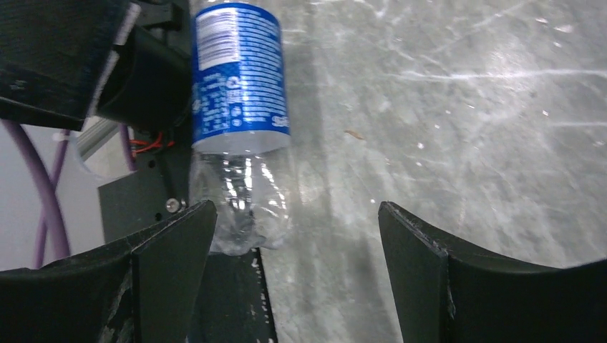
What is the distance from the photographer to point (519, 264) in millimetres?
73

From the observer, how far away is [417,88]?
194mm

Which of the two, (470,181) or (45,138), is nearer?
(470,181)

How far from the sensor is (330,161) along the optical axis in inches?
8.05

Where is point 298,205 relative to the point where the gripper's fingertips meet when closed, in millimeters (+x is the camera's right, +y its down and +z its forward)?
(-2, 5, 58)

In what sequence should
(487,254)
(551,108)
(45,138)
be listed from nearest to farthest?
(487,254)
(551,108)
(45,138)

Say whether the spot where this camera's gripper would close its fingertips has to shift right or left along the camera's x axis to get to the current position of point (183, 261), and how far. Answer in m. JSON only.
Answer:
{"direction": "left", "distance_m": 0.040}

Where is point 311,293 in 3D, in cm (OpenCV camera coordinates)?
(0.2, 7.8, 19.7)

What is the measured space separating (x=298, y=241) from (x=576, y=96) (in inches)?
7.10

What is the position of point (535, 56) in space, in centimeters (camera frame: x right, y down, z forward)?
(13.0, -6.6, 17.7)

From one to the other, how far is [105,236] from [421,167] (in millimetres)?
242

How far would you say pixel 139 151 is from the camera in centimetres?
23.7

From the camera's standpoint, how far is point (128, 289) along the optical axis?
0.08 metres

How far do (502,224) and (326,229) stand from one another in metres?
0.10

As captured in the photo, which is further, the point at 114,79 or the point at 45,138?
the point at 45,138

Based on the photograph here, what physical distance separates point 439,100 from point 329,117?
0.227 ft

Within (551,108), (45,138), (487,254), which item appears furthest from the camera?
(45,138)

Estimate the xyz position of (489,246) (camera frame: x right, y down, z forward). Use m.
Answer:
(0.101, 0.043, 0.172)

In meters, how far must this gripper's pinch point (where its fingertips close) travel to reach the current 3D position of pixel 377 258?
0.07

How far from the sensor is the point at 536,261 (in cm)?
16.5

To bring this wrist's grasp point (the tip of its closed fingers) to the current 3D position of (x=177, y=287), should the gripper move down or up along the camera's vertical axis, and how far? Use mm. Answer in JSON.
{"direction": "down", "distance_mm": 23}

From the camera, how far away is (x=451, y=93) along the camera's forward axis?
0.616 feet

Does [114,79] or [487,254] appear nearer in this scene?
[487,254]

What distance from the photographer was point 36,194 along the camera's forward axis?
275 mm

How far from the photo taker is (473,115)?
18.3cm

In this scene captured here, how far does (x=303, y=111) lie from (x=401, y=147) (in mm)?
70
